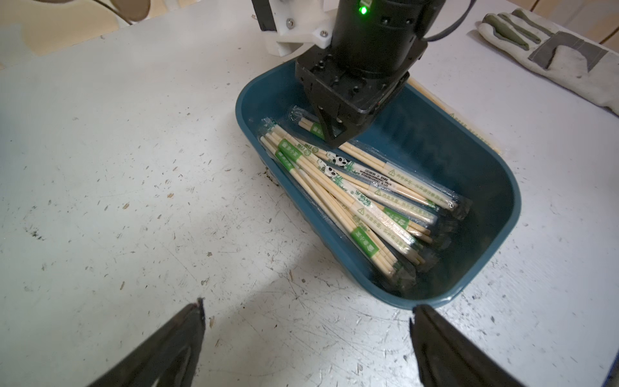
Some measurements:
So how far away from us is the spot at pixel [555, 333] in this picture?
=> Approx. 18.6 centimeters
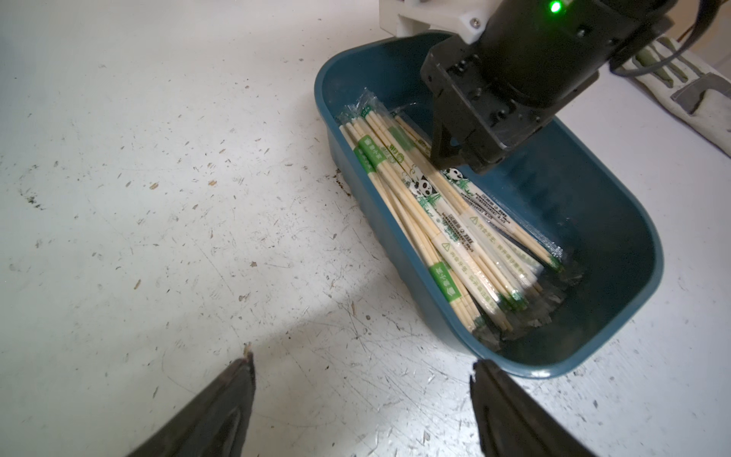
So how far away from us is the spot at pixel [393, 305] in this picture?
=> Approx. 19.3 centimeters
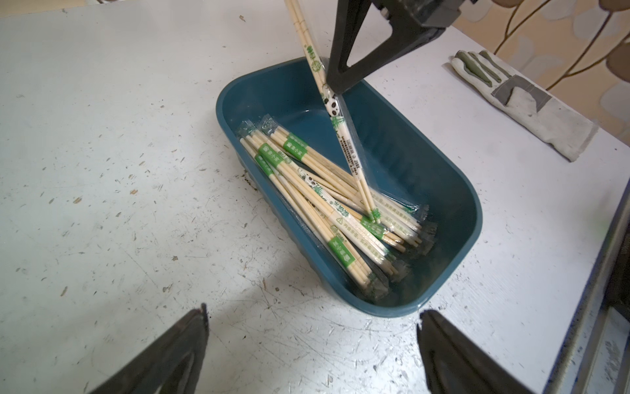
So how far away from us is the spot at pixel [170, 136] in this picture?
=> Approx. 25.4 centimeters
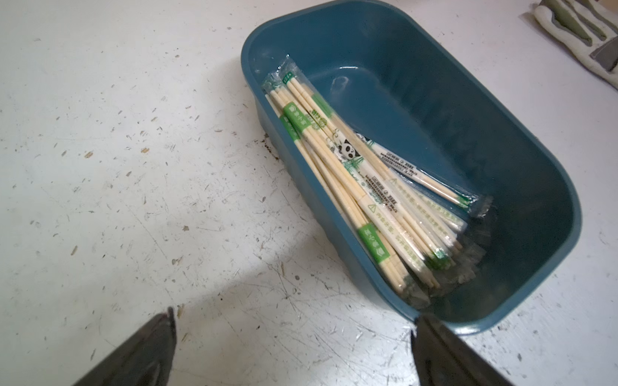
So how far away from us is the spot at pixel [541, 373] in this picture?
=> Approx. 19.2 centimeters
